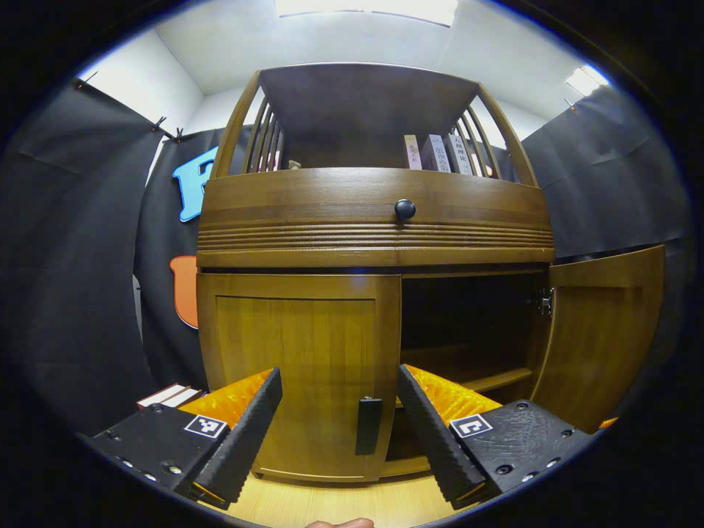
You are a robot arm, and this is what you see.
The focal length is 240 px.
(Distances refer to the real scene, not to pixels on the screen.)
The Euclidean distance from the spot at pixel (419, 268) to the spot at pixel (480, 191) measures 15.8 cm.
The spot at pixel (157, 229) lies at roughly 64.8 cm from the camera.
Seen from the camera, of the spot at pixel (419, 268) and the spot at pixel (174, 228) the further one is the spot at pixel (174, 228).
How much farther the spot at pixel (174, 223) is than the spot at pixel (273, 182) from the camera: 39.9 cm.
